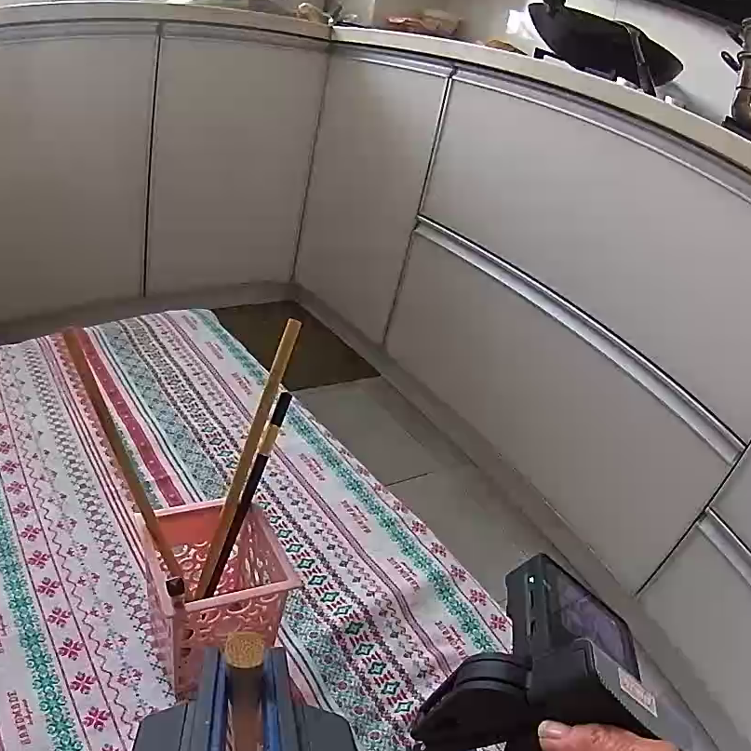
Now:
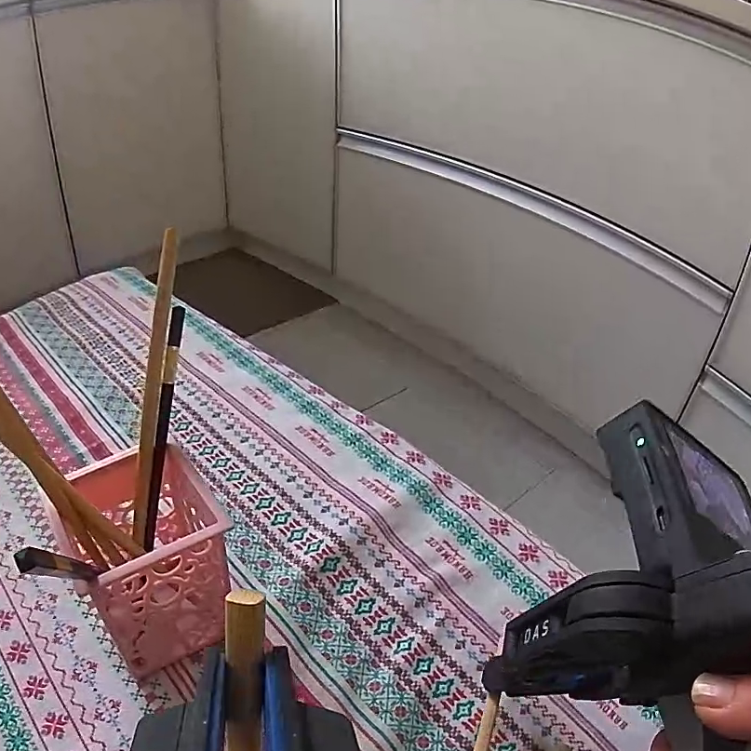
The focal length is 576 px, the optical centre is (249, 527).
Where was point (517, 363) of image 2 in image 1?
[536, 471]
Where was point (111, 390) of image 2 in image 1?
[181, 429]
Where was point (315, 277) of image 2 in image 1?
[364, 348]
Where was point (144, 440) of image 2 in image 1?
[229, 495]
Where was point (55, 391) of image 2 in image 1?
[129, 416]
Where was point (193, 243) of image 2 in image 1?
[256, 290]
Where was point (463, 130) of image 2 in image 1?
[535, 246]
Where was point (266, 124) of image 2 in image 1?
[352, 193]
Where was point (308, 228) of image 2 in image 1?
[369, 301]
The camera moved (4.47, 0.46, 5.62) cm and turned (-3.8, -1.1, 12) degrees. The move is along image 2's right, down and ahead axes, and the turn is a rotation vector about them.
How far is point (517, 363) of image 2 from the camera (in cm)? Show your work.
In image 1: (536, 471)
Lens distortion: too large to triangulate
Depth ≈ 84.0 cm
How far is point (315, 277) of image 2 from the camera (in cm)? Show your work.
In image 1: (364, 348)
Lens distortion: too large to triangulate
Depth ≈ 120.4 cm
